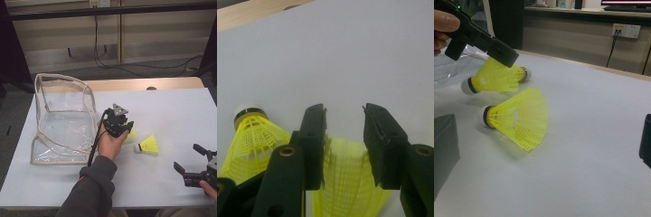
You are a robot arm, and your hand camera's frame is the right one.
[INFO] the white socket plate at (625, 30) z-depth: 1569 millimetres
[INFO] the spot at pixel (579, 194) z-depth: 164 millimetres
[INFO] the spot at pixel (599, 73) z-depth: 428 millimetres
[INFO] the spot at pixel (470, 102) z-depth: 294 millimetres
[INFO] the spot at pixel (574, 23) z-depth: 1774 millimetres
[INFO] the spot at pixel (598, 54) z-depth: 1757 millimetres
